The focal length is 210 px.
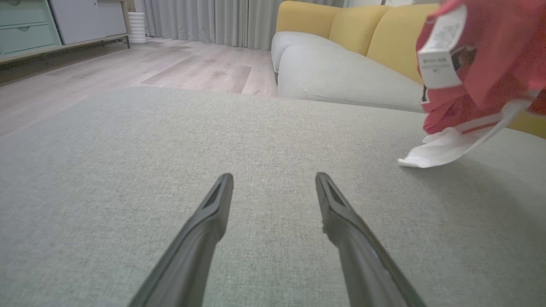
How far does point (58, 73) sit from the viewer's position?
148.6cm

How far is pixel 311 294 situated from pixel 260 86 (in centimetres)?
173.5

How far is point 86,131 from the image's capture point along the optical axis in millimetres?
250

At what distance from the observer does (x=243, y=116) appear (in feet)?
1.029

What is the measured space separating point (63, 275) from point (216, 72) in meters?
2.034

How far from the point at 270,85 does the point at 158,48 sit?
5.700 feet

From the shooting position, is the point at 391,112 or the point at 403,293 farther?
the point at 391,112

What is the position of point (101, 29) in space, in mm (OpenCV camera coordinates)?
(-1647, -1285, 1906)

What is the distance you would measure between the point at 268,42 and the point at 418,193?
3673mm

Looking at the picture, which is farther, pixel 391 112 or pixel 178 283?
pixel 391 112

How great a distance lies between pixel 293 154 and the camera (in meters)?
0.240

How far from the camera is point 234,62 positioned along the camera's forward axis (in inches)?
92.36

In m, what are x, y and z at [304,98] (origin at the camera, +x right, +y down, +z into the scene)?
(0.096, -0.199, 0.637)

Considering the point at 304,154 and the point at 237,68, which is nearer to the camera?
the point at 304,154

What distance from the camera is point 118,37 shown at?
2.162 metres

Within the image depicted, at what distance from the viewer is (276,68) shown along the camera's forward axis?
1734mm

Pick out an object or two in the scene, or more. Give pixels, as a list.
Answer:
- white label (439, 50)

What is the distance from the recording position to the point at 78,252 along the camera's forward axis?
0.450 ft
